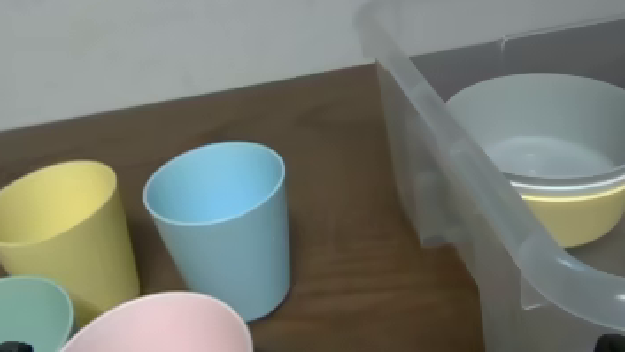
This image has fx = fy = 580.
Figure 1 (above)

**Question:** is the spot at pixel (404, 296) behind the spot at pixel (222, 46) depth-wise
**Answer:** Nope.

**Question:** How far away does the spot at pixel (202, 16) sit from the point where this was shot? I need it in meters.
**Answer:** From the look of it, the spot at pixel (202, 16) is 0.567 m from the camera.

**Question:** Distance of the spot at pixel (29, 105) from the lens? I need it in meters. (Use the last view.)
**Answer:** The distance between the lens and the spot at pixel (29, 105) is 0.596 m.

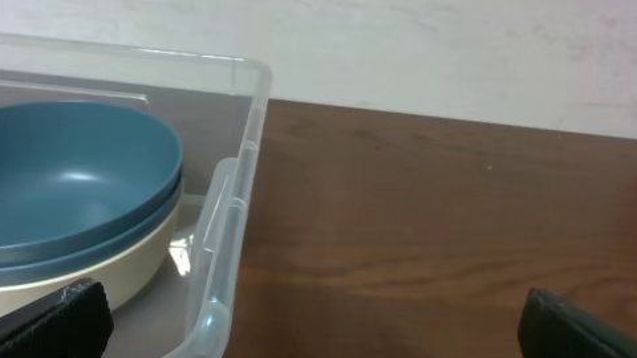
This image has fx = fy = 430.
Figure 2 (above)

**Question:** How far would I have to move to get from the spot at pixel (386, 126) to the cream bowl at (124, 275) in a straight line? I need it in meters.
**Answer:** The segment joining the spot at pixel (386, 126) and the cream bowl at (124, 275) has a length of 0.423 m.

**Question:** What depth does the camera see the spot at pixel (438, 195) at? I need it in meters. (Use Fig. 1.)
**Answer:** The spot at pixel (438, 195) has a depth from the camera of 0.345 m.

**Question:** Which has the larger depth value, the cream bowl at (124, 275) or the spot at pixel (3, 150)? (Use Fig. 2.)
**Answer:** From the camera's viewpoint, the farther of the cream bowl at (124, 275) and the spot at pixel (3, 150) is the spot at pixel (3, 150).

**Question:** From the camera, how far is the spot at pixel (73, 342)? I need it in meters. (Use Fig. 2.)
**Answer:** From the lens, the spot at pixel (73, 342) is about 0.087 m away.

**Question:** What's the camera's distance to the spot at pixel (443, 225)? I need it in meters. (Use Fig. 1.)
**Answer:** In camera coordinates, the spot at pixel (443, 225) has a depth of 0.360 m.

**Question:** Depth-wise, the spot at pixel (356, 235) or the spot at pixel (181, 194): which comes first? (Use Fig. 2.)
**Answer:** Of the spot at pixel (356, 235) and the spot at pixel (181, 194), the one in front from the camera's view is the spot at pixel (181, 194).

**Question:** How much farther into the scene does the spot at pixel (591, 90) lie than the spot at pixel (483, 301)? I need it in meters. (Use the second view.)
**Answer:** Relative to the spot at pixel (483, 301), the spot at pixel (591, 90) is further back by 0.263 m.

